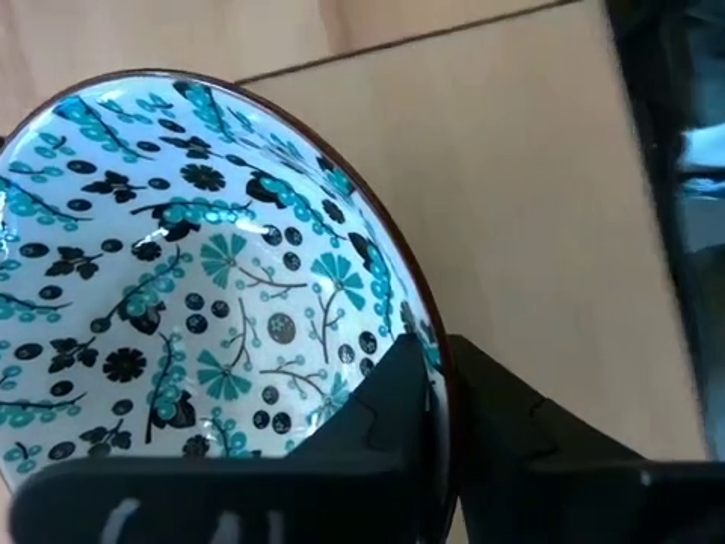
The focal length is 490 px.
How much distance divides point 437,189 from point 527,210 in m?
0.029

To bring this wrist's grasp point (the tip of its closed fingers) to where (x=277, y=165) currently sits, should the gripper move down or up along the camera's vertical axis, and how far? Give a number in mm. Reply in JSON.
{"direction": "up", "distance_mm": 44}

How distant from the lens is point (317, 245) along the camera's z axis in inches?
4.86

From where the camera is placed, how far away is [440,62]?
15.1 cm

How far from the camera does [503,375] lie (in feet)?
0.270

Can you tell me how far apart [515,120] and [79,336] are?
13.9cm

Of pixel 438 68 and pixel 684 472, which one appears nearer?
pixel 684 472

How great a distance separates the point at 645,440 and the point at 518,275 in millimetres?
65

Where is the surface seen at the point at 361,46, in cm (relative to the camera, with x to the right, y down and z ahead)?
(0.0, -8.6, 18.7)

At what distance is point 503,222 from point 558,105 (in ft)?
0.132

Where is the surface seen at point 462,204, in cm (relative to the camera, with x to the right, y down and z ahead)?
(3.1, -2.1, 14.9)

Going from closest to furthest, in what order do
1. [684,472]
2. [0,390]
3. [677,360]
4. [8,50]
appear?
[684,472], [0,390], [677,360], [8,50]

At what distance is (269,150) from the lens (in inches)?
4.09

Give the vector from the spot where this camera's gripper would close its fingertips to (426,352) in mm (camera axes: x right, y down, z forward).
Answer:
(-6, -6, -24)

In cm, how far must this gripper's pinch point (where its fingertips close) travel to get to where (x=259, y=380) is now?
5.7

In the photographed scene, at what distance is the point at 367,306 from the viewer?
0.119m

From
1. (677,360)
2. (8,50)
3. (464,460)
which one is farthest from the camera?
(8,50)

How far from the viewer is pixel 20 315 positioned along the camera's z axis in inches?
4.91

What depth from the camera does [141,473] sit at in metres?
0.035

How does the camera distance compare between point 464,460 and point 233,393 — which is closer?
point 464,460

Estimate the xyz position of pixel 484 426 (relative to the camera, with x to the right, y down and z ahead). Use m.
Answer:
(0.018, 0.023, 0.072)

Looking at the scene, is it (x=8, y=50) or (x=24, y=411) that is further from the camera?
(x=8, y=50)

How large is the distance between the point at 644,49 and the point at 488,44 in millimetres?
51

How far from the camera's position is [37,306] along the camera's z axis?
0.127m

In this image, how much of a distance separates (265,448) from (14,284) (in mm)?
75

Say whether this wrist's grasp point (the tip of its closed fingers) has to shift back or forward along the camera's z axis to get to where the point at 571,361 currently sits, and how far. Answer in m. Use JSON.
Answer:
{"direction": "forward", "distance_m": 0.039}

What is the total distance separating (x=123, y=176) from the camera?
12.2cm
